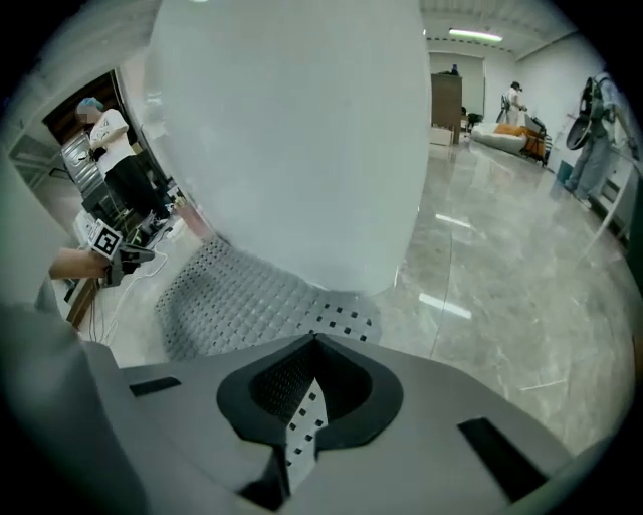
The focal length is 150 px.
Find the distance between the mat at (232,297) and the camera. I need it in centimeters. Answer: 32.1 cm from the camera.
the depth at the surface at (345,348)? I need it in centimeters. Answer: I'd say 8.3 cm.
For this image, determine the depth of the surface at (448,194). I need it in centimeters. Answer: About 45.1 cm from the camera.
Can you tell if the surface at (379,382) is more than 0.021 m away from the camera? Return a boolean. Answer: True
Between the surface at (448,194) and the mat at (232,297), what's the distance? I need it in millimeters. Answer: Straight line: 781 mm.
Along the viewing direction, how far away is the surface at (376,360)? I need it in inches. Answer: Approximately 2.7 in.
